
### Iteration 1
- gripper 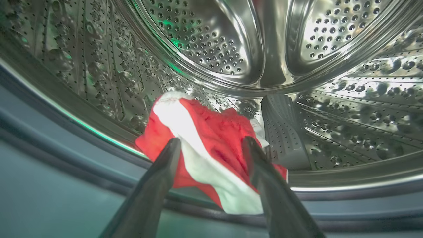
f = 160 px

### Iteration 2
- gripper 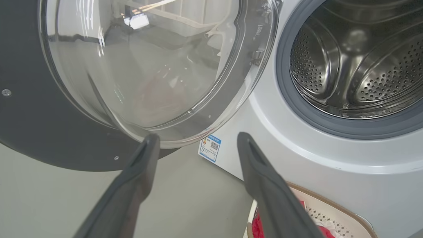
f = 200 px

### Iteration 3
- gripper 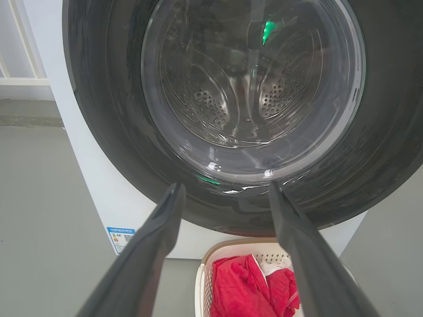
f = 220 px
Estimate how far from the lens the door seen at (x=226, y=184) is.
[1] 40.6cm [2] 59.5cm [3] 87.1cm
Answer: 1
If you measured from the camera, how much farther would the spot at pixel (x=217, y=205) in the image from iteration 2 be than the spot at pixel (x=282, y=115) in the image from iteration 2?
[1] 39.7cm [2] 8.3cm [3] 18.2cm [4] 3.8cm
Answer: 2
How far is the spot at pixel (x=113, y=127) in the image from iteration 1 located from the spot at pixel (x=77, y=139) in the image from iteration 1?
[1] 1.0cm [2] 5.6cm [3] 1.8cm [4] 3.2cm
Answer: 4
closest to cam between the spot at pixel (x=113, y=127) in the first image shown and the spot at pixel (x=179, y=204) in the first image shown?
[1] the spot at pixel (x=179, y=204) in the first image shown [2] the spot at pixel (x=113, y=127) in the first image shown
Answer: 1
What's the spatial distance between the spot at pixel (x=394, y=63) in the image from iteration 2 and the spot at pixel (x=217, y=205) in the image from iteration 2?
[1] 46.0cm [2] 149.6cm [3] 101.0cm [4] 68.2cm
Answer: 4
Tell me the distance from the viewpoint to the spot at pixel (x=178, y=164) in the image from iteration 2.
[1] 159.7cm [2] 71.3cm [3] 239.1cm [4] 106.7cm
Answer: 2
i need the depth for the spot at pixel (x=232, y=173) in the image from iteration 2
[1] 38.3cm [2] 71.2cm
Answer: 2
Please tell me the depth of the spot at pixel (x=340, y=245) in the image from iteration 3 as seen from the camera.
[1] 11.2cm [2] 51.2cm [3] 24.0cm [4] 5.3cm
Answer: 2
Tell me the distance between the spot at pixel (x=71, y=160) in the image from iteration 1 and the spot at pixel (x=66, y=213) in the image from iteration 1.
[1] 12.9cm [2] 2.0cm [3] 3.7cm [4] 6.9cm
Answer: 3
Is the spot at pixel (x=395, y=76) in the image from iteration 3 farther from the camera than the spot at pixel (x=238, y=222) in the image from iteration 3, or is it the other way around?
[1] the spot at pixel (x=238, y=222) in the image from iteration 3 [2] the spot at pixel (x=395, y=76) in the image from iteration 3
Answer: 1
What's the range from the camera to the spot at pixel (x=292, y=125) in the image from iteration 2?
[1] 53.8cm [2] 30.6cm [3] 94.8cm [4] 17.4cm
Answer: 1
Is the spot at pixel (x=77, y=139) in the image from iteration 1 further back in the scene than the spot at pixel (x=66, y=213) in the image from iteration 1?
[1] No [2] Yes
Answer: 2
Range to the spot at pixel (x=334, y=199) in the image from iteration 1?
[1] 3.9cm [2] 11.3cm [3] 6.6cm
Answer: 2
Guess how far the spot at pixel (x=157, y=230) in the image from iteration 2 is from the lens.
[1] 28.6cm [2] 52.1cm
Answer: 2
